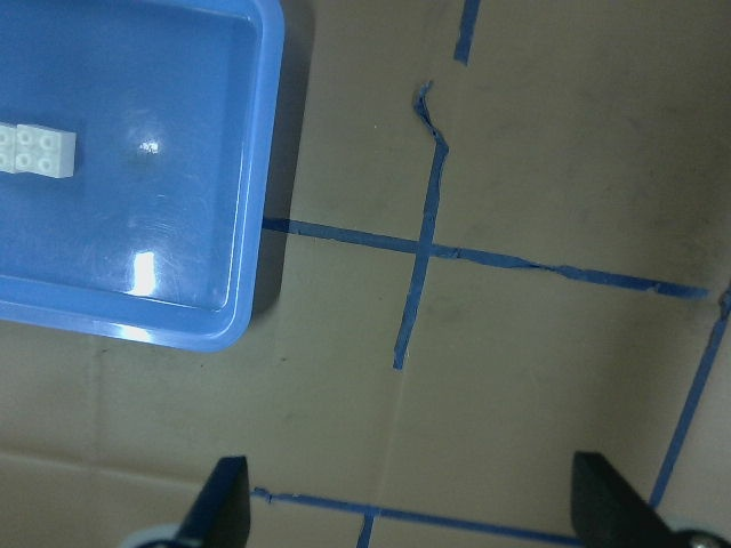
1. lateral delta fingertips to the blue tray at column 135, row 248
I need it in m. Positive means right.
-0.192
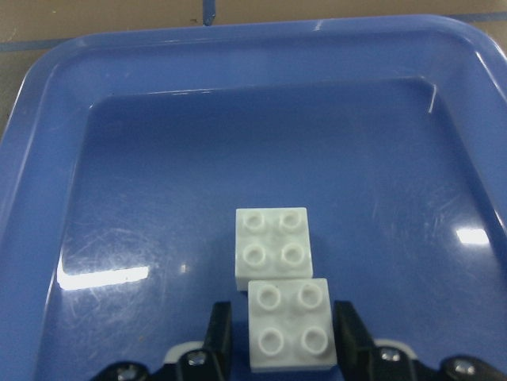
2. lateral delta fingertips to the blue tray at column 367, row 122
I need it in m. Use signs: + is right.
0.054
